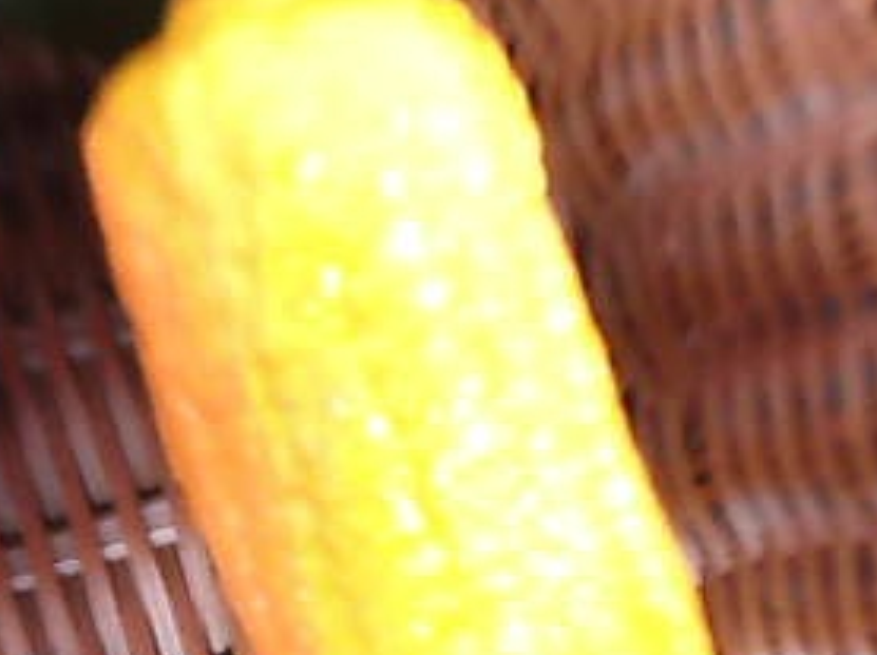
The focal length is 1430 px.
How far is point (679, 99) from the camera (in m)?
0.169
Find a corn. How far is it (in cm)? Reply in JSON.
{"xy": [454, 577], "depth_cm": 13.2}
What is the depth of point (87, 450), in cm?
17.1
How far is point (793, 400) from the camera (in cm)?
16.7
